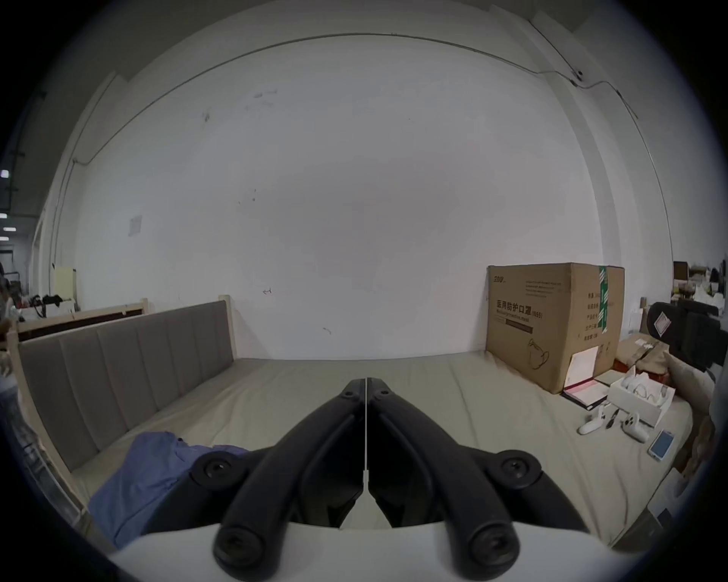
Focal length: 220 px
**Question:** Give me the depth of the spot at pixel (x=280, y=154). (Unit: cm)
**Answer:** The depth is 106.5 cm.

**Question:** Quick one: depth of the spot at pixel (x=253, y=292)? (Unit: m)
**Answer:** Estimated at 1.123 m.

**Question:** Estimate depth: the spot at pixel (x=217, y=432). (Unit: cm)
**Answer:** It's about 46.2 cm away.

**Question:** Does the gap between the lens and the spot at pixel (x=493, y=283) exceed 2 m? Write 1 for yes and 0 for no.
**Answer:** 0

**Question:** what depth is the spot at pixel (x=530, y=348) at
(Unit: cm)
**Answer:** I'd say 74.3 cm.

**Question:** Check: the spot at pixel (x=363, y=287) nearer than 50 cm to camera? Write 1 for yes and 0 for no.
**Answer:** 0

